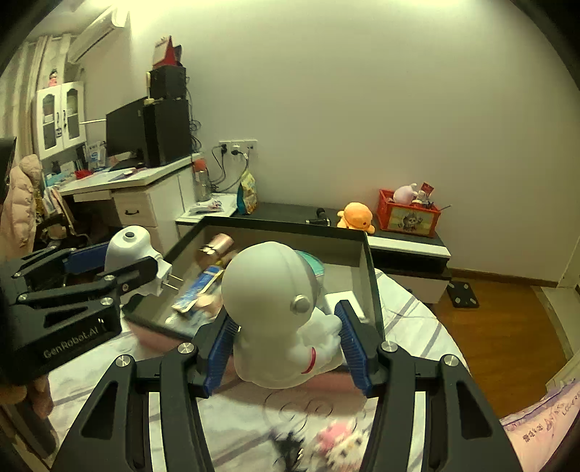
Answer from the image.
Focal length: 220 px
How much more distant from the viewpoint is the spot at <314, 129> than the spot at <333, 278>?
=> around 0.760 m
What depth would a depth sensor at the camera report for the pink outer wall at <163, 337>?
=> around 0.188 m
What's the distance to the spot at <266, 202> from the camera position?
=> around 1.378 m
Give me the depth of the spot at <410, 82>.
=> around 0.812 m
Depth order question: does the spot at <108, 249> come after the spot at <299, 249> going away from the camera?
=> no
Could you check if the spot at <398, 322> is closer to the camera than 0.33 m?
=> yes
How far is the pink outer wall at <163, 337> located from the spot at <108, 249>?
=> around 0.106 m
